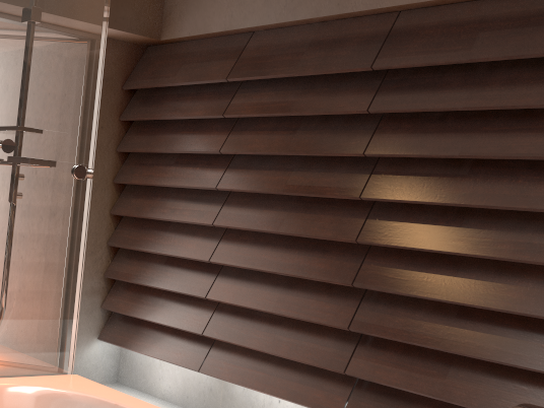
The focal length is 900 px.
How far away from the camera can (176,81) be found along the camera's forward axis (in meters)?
4.99

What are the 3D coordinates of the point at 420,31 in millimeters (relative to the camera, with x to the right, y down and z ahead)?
(633, -735, 3874)

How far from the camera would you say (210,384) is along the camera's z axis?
4.84 metres

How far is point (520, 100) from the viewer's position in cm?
341

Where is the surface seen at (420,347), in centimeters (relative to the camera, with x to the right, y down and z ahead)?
(61, 59, 376)

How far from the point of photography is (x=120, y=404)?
237 cm

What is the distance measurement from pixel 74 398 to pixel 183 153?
2726mm

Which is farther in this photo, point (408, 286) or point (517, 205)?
point (408, 286)

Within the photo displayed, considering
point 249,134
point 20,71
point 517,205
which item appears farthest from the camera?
point 249,134

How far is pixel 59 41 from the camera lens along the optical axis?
2.61 meters

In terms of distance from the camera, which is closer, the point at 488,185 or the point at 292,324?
the point at 488,185

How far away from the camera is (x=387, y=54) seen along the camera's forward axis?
3.93m

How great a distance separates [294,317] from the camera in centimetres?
417

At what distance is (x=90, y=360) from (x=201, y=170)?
4.64 ft

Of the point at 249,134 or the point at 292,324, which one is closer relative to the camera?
the point at 292,324

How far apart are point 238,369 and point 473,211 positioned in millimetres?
1506

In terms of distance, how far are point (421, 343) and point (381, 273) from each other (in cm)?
37

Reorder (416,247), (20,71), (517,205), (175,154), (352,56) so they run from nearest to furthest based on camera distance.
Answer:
(20,71), (517,205), (416,247), (352,56), (175,154)

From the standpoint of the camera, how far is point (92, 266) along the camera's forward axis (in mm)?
5315

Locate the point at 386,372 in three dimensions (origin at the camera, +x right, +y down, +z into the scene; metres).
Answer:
(0.47, 0.70, 3.79)

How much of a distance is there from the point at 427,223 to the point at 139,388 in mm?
2342

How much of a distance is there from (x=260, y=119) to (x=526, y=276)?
66.8 inches

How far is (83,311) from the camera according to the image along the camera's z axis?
17.3 feet
